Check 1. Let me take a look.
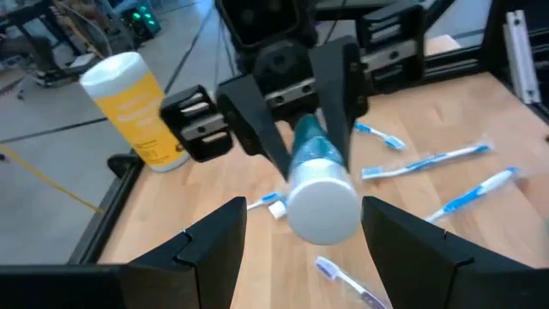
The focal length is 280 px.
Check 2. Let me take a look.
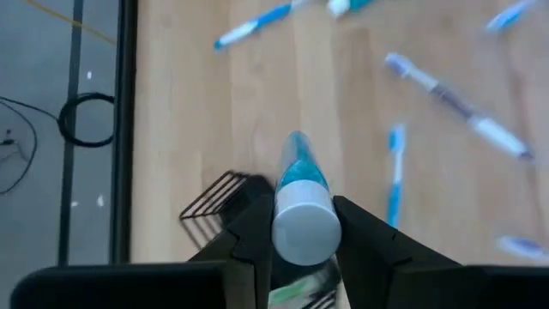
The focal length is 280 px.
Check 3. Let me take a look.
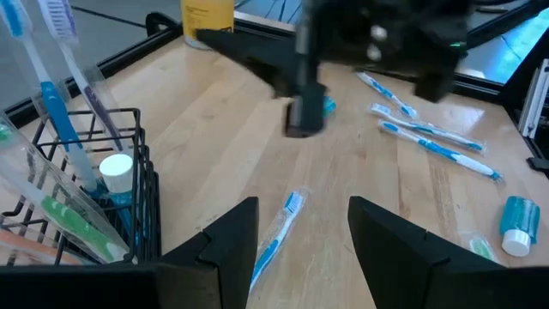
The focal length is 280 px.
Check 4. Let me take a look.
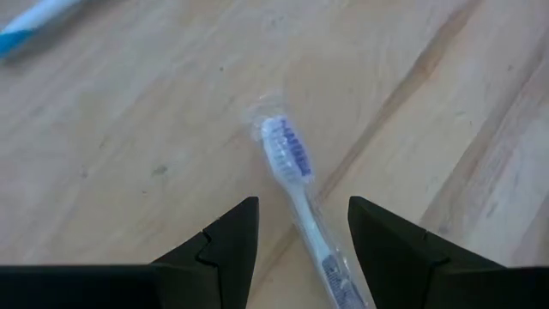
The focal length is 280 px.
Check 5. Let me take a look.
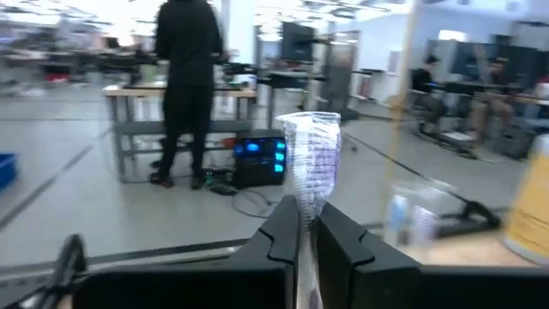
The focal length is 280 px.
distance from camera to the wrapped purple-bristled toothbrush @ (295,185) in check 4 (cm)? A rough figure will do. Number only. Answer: 13
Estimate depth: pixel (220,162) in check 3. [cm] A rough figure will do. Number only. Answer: 36
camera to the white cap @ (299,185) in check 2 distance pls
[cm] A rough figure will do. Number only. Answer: 9
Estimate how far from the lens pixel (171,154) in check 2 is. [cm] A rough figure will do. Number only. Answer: 39
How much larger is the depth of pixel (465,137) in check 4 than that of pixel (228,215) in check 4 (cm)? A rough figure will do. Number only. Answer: 5
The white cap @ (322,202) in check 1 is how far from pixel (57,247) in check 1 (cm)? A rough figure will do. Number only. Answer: 222
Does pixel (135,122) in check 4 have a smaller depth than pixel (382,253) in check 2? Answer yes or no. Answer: no
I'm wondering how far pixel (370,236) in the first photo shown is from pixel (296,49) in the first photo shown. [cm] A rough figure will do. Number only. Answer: 13
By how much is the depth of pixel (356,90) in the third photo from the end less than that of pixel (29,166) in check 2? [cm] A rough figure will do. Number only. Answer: 104
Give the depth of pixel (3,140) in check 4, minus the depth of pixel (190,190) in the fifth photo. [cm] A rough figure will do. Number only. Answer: -232
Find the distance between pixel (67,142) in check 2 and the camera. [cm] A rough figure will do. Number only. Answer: 154
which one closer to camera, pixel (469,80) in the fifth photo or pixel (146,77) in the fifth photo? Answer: pixel (146,77) in the fifth photo
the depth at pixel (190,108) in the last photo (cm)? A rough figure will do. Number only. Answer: 215
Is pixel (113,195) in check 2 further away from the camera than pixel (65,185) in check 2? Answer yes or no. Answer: no
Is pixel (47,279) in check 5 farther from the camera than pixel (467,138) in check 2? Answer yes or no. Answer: yes
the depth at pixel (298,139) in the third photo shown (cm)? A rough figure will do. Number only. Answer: 41
